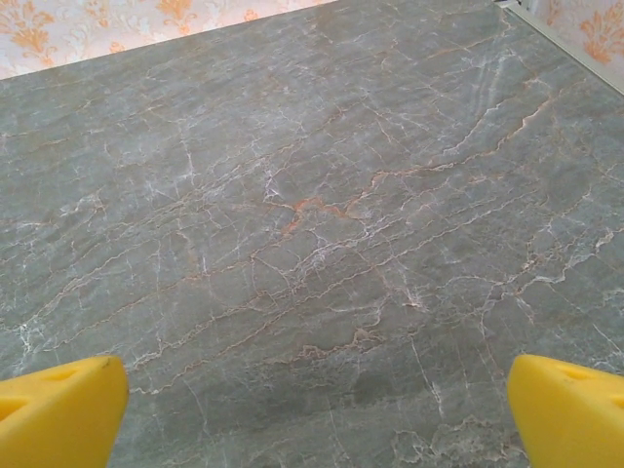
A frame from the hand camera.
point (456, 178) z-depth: 21 cm
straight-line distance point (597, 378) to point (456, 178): 15 cm
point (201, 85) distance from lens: 31 cm
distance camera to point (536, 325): 16 cm
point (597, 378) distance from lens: 8 cm
